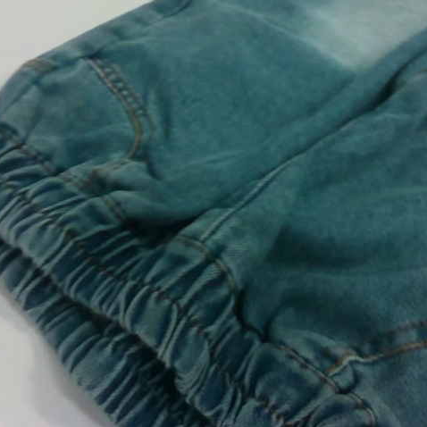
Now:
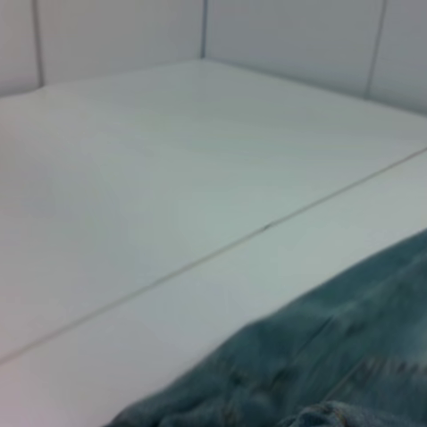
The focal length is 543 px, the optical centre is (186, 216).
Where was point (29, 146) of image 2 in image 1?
out of view
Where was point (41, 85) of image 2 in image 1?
out of view
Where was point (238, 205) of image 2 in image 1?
out of view
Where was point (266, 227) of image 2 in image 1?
out of view
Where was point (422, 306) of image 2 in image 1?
out of view
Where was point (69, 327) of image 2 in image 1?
out of view
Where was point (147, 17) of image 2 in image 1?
out of view
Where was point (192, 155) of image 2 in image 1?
out of view
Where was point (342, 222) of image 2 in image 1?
out of view
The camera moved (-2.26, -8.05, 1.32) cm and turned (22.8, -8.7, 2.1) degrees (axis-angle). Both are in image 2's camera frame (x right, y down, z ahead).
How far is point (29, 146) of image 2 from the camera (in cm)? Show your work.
Match in image 1: out of view, so can't triangulate
Depth ≈ 70.8 cm
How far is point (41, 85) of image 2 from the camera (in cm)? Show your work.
Match in image 1: out of view, so can't triangulate
Depth ≈ 94.6 cm
